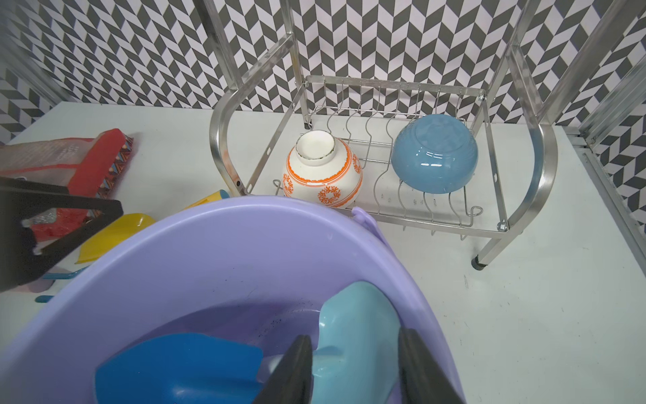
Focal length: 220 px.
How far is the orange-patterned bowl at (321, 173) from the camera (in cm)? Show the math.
Real size ≈ 9.6 cm
Edge pixels: (286, 159), (362, 177)
Size in pixels = sqrt((362 - 286)^2 + (177 - 159)^2) = 78 px
Depth = focal length * real size / size in pixels = 220 * 9.6 / 78 = 27.1 cm
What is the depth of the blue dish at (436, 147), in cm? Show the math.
Real size ≈ 9.8 cm
Edge pixels: (427, 192), (443, 114)
Size in pixels = sqrt((443 - 427)^2 + (192 - 114)^2) = 80 px
Depth = focal length * real size / size in pixels = 220 * 9.8 / 80 = 26.9 cm
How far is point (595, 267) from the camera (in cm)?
29.3
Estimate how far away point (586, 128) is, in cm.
43.8
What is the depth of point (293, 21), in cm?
33.3
